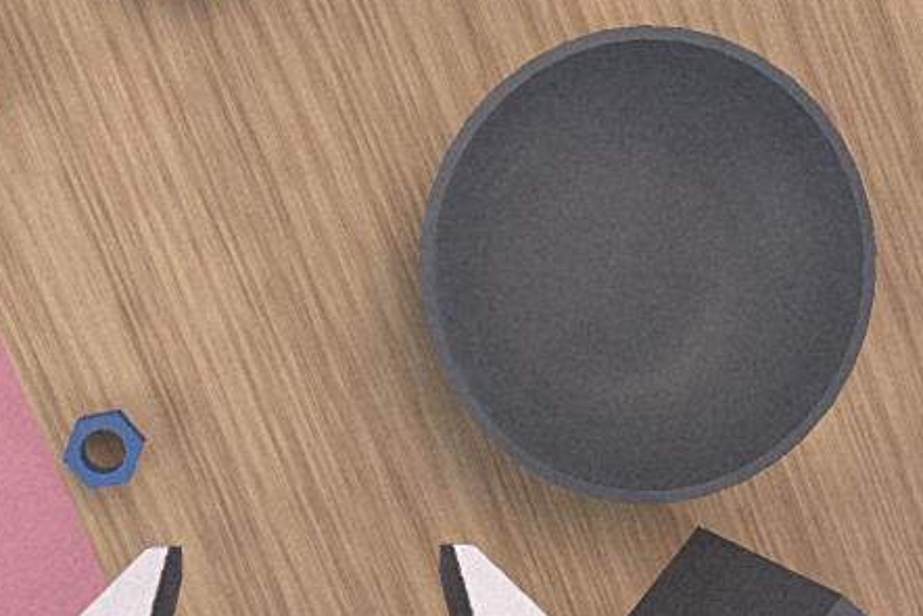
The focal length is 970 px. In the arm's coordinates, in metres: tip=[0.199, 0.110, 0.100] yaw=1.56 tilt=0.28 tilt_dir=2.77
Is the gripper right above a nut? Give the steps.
Nut: at (92, 470)
Going straight down, the gripper lands at: (259, 421)
Gap right in the image ≈ -0.039 m
Gap up in the image ≈ -0.009 m
Image right, in the arm's axes = (cos(yaw), sin(yaw)) = (cos(1.56), sin(1.56)) = (0.011, 1.000)
Image up, in the arm's axes = (-sin(yaw), cos(yaw)) = (-1.000, 0.011)
Move = gap right × image right + gap up × image up = -0.039 × (0.011, 1.000) + (-0.009) × (-1.000, 0.011) = (0.009, -0.039) m
New position = tip + move = (0.199, 0.110) + (0.009, -0.039) = (0.208, 0.071) m
Distance to move = √(0.009² + (-0.039)²) = 0.040 m
Lined up (within 0.02 m)? 0.040 ≥ 0.02, so no
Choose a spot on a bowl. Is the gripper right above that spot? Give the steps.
Bowl: at (648, 264)
Going straight down, the gripper lands at: (259, 421)
Gap right in the image ≈ 0.095 m
Gap up in the image ≈ 0.037 m
Image right, in the arm's axes = (cos(yaw), sin(yaw)) = (cos(1.56), sin(1.56)) = (0.011, 1.000)
Image up, in the arm's axes = (-sin(yaw), cos(yaw)) = (-1.000, 0.011)
Move = gap right × image right + gap up × image up = 0.095 × (0.011, 1.000) + 0.037 × (-1.000, 0.011) = (-0.036, 0.095) m
New position = tip + move = (0.199, 0.110) + (-0.036, 0.095) = (0.163, 0.205) m
Distance to move = √((-0.036)² + 0.095²) = 0.102 m
Lined up (within 0.02 m)? 0.102 ≥ 0.02, so no
